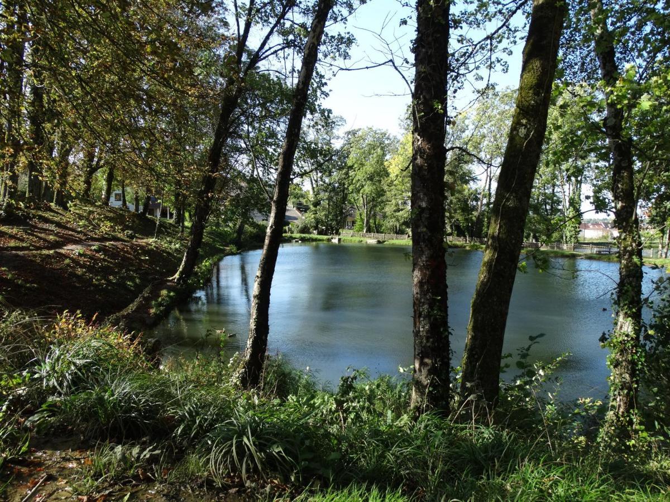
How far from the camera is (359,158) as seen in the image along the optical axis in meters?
53.7

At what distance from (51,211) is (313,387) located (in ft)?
52.6

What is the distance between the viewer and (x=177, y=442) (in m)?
2.88

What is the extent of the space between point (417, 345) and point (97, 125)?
5.26 m

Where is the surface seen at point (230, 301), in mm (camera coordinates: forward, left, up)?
(15883, 4018, -1950)

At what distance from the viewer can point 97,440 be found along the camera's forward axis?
2.83m

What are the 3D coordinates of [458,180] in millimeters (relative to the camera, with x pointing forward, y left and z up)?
(4375, -1314, 751)

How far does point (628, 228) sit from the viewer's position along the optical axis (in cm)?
543

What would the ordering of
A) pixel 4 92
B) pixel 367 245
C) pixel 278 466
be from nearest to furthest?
pixel 278 466, pixel 4 92, pixel 367 245

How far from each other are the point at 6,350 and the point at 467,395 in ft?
14.2

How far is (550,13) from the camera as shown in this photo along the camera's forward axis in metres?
3.99

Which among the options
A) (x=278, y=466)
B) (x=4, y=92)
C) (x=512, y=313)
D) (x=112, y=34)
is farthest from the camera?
(x=512, y=313)

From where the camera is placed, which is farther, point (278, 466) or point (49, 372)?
point (49, 372)

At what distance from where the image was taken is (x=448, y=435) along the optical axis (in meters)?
3.28

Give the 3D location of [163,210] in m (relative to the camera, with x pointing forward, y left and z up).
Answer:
(50.56, 21.02, 4.97)

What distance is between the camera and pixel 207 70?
382 inches

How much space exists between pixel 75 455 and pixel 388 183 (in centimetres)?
5256

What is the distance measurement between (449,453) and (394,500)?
810mm

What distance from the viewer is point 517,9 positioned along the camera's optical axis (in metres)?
4.82

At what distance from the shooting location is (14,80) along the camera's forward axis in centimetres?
459

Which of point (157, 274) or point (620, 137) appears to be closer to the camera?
point (620, 137)

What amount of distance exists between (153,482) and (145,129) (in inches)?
180

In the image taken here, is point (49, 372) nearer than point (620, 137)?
Yes
